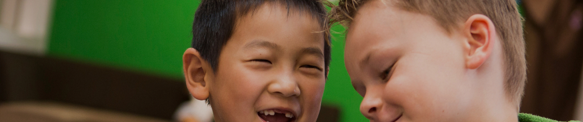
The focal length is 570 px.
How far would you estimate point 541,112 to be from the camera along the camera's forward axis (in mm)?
4026

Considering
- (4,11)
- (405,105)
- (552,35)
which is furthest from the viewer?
(4,11)

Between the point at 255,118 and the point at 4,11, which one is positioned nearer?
the point at 255,118

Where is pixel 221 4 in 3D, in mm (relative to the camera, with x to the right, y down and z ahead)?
(-99, -78, 797)

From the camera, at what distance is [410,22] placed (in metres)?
0.58

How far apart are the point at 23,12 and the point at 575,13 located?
14.9ft

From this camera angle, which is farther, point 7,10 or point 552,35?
point 7,10

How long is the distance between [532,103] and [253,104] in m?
3.75

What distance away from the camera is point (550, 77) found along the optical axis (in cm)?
395

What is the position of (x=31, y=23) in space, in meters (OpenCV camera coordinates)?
(-2.47, -0.36, 5.30)

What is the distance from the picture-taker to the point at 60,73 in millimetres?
5018

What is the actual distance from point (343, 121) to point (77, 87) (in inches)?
93.9

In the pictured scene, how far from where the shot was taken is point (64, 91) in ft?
16.5

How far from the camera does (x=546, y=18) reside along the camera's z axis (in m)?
3.93

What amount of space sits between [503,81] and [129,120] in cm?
433

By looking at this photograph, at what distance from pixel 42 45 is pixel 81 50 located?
0.42 m

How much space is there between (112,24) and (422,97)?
521cm

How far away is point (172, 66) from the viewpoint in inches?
209

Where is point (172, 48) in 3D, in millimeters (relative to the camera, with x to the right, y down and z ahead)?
(-1130, -115, 5355)

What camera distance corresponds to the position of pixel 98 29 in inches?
213

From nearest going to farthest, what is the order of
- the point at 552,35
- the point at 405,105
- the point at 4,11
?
the point at 405,105 → the point at 552,35 → the point at 4,11

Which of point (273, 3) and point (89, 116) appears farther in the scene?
point (89, 116)

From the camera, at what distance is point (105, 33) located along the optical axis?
5.40m
